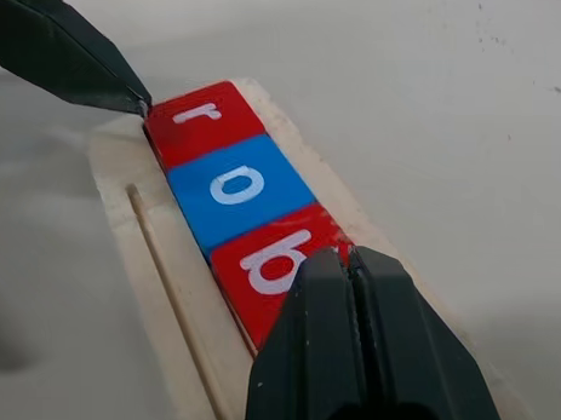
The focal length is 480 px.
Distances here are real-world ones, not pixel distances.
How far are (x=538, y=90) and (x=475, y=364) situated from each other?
0.408 feet

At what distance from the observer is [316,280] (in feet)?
0.257

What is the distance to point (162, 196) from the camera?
0.136m

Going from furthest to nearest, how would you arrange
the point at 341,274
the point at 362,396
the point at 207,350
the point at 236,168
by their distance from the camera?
the point at 236,168
the point at 207,350
the point at 341,274
the point at 362,396

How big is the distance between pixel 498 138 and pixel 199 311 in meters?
0.101

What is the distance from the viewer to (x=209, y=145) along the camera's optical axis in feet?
0.449

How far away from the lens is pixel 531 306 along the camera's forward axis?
105 mm

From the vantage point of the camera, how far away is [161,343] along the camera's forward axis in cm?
10.9

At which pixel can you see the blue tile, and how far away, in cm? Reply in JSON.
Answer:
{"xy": [239, 187], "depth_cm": 12.5}

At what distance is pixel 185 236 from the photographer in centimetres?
12.5

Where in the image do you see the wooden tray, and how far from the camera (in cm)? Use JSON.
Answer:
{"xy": [144, 275], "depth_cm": 12.2}

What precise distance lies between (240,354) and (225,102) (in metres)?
0.079

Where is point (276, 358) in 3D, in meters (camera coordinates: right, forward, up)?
(0.000, 0.068, -0.021)

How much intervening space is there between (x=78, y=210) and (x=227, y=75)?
7.2 cm

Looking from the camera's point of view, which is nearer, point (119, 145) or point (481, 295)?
point (481, 295)

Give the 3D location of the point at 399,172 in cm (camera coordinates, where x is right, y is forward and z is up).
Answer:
(3.5, 13.8, 1.1)

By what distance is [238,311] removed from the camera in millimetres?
104

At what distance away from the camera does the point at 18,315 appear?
0.385 ft

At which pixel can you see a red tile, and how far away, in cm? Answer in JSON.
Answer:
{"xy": [272, 269], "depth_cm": 10.8}

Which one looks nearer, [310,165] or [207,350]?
[207,350]
